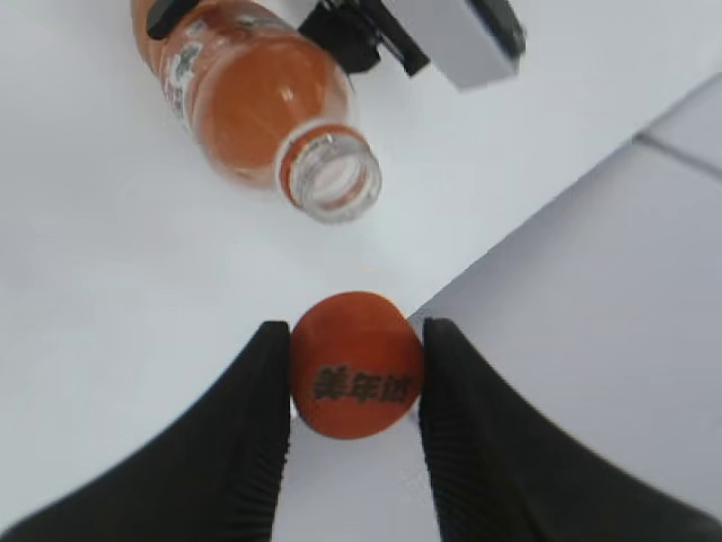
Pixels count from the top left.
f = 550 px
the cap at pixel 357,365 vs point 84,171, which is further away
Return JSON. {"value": "point 84,171"}
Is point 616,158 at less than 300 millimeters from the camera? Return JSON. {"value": false}
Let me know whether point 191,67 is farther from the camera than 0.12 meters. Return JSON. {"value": true}
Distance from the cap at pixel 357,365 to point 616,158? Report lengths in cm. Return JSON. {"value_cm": 64}
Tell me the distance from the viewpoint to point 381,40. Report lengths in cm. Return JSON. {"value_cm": 28}
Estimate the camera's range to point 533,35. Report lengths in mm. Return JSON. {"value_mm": 454}
